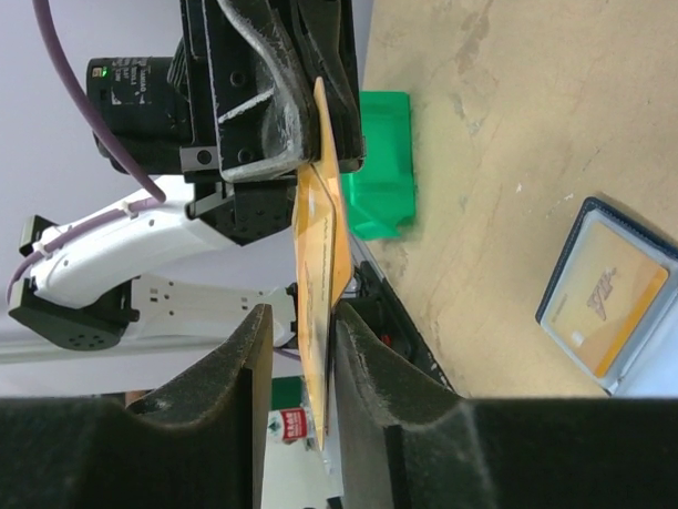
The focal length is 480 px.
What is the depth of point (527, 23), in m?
0.36
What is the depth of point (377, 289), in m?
0.68
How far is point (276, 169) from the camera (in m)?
0.15
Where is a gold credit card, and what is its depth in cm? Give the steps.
Location: (606, 291)
Opposite edges: (563, 275), (636, 323)
Apparent span = √((636 - 563)² + (323 - 275)²) = 87 px
Real span ≈ 5.4 cm
Depth = focal length · real span / apparent span = 480 · 5.4 / 87 = 29.8 cm
